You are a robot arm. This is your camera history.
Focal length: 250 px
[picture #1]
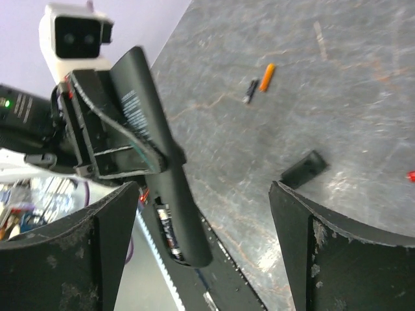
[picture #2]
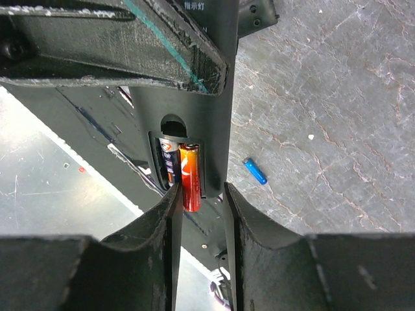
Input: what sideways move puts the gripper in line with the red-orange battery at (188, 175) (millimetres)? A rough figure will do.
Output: 7 left
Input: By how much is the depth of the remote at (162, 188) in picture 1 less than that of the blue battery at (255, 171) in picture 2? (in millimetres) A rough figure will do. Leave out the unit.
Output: 131
